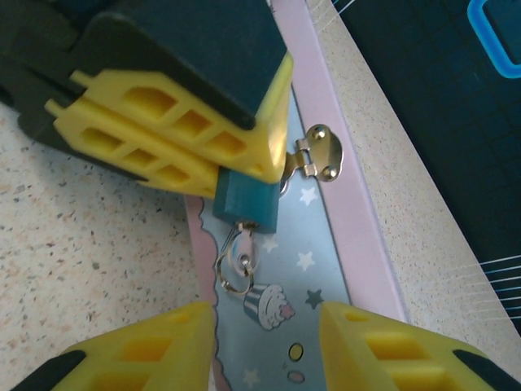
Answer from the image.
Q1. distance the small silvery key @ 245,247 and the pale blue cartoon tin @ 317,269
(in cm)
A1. 2.8

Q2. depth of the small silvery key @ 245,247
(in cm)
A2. 12.1

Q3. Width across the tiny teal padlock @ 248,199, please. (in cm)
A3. 1.5

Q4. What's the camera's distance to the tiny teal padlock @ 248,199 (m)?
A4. 0.102

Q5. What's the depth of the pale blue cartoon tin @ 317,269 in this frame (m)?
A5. 0.112

